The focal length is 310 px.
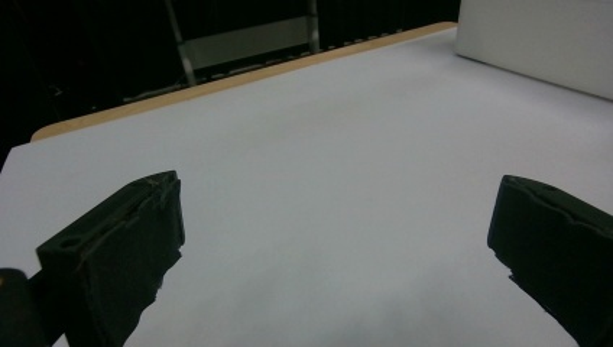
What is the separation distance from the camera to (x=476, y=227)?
0.696ft

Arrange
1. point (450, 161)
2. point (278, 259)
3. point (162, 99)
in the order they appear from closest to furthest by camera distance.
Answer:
point (278, 259), point (450, 161), point (162, 99)

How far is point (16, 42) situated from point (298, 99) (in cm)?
121.0

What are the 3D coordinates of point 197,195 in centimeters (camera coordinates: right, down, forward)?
(-9.0, 1.8, 25.9)

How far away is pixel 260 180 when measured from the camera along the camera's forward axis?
0.882 ft

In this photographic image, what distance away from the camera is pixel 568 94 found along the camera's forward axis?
0.348m

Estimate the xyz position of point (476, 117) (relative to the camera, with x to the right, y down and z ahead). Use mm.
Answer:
(176, -58, 325)

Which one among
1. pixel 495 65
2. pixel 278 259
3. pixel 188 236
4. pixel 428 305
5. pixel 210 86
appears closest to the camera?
pixel 428 305

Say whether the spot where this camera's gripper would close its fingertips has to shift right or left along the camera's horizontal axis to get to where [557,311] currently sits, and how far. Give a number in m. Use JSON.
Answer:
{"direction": "right", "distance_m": 0.047}

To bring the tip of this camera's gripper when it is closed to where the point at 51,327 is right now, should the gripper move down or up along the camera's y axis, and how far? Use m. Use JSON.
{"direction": "down", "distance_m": 0.021}

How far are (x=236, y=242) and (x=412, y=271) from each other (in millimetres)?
117

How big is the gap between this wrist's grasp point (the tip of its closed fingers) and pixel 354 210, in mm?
124

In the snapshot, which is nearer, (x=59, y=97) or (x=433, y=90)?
(x=433, y=90)

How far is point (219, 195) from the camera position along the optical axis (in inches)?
10.11

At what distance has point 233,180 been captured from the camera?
10.69 inches

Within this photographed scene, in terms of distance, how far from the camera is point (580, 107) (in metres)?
0.324

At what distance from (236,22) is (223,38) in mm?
245

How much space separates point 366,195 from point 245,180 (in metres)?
0.103

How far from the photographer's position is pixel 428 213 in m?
0.225

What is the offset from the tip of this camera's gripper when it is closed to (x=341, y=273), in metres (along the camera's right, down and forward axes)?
(0.012, 0.053, 0.078)

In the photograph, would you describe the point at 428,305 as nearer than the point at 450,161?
Yes

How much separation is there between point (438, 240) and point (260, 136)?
0.648ft

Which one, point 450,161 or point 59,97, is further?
point 59,97

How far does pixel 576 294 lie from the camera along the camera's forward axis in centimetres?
6.6

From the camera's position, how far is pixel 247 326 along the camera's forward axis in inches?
6.69

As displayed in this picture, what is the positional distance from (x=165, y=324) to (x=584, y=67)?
453 mm

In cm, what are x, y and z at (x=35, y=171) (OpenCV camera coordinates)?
(-26.6, -0.3, 30.5)
